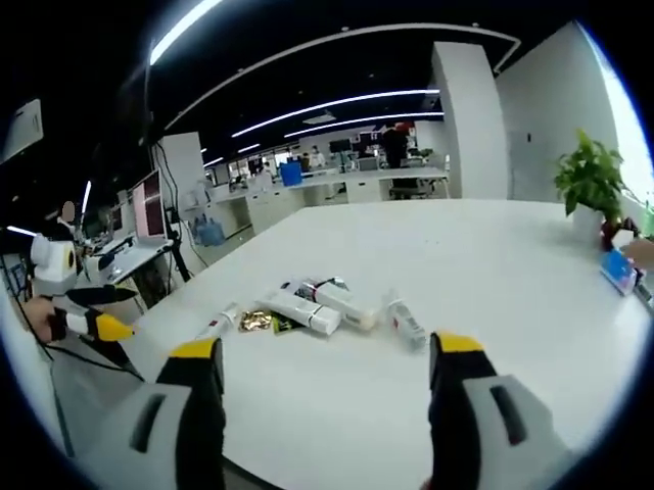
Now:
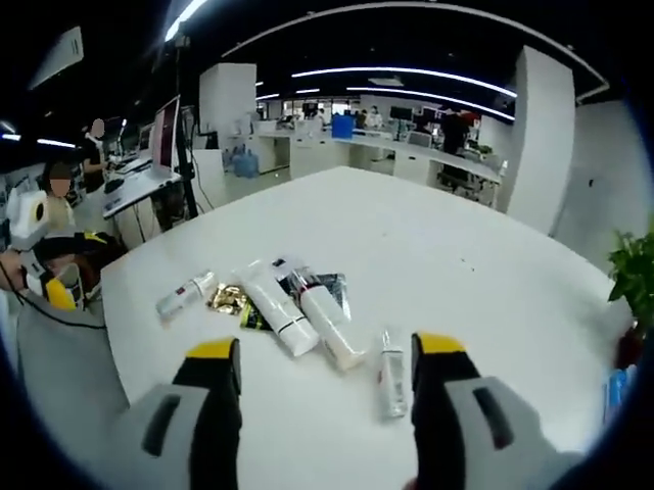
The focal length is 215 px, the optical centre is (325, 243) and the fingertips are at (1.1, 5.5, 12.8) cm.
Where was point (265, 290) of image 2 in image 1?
[284, 303]
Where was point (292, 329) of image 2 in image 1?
[318, 315]
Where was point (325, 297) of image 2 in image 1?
[333, 288]
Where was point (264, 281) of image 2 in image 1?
[281, 297]
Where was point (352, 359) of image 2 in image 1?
[372, 318]
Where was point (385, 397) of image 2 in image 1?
[404, 332]
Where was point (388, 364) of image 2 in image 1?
[397, 312]
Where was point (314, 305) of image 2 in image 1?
[326, 296]
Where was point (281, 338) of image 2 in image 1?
[312, 327]
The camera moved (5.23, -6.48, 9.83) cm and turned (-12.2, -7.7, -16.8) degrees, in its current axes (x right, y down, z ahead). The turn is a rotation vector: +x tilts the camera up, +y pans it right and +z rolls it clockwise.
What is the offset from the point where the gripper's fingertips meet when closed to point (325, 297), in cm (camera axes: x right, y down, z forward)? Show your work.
In image 1: (333, 288)
Lens distortion: small
Without the rotation = (333, 288) rotated by (12.2, 7.7, 16.8) degrees = (355, 247)
Disparity in y = 247 - 297 = -50 px
Pixels from centre = 247 - 243 = 4 px
Depth = (focal length * move down - pixels from centre * move ahead) / disparity = (215 * (-6.48) - 4 * 9.83) / (-50) = (-1393.2 - 39.32) / (-50) = -1432.52 / (-50) = 28.7 cm
Right of the camera = (x - centre x) * depth / focal length = (325 - 325) * 28.7 / 215 = 0.0 cm
Down from the camera = (y - centre y) * depth / focal length = (297 - 243) * 28.7 / 215 = 7.2 cm
From the fingertips = (right, down, depth) - fingertips = (0.0, 7.2, 28.7) - (1.1, 5.5, 12.8) = (-1.1, 1.7, 15.9) cm
Is that point where the fingertips would close? no
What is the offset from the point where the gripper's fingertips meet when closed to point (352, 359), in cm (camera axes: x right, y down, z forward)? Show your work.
In image 1: (372, 318)
Lens distortion: too large to triangulate
Estimated depth ≈ 21.3 cm
Right of the camera ≈ 3.0 cm
Down from the camera ≈ 13.0 cm
From the fingertips = (right, down, depth) - fingertips = (3.0, 13.0, 21.3) - (1.1, 5.5, 12.8) = (1.9, 7.5, 8.5) cm
Is that point where the fingertips would close? no
